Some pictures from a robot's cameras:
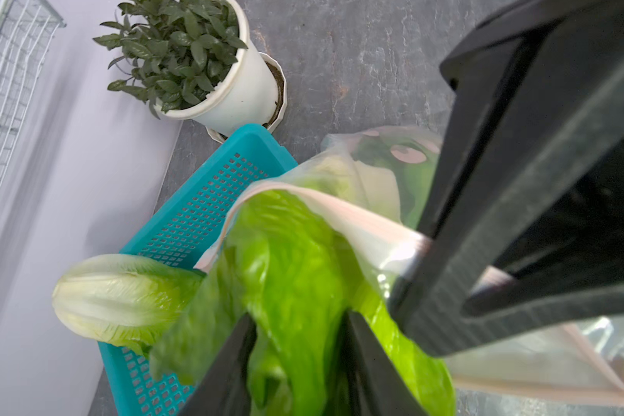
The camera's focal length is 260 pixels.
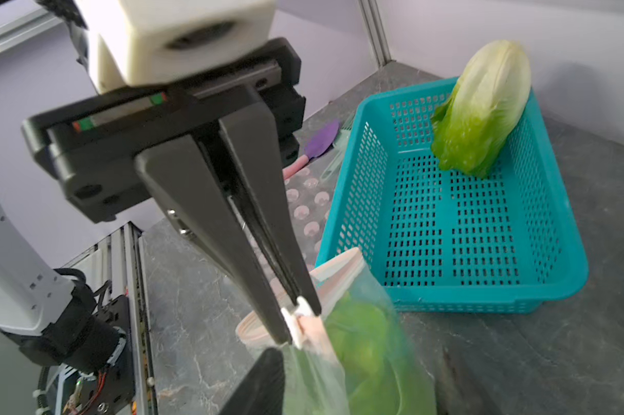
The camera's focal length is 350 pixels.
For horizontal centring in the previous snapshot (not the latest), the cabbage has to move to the right.
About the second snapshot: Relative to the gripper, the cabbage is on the right.
